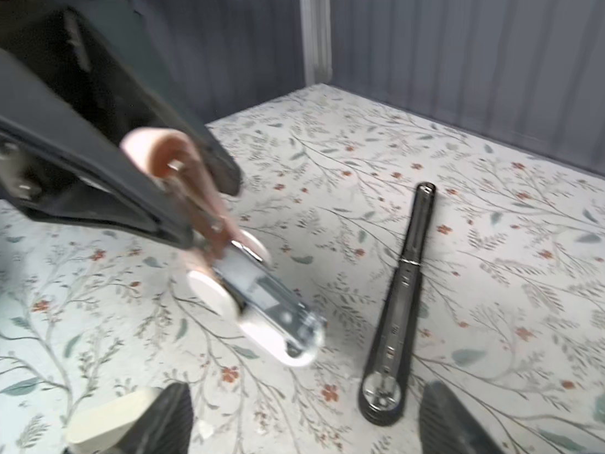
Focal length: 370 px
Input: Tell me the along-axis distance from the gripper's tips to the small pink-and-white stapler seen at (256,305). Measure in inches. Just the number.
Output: 2.1
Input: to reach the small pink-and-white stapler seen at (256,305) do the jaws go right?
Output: Nope.
